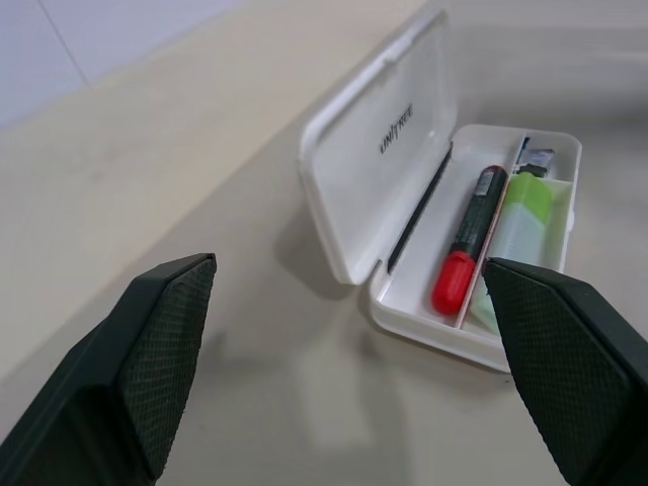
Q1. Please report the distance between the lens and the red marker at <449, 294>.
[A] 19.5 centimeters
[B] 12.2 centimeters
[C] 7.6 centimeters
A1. A

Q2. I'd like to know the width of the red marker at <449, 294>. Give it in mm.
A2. 14 millimeters.

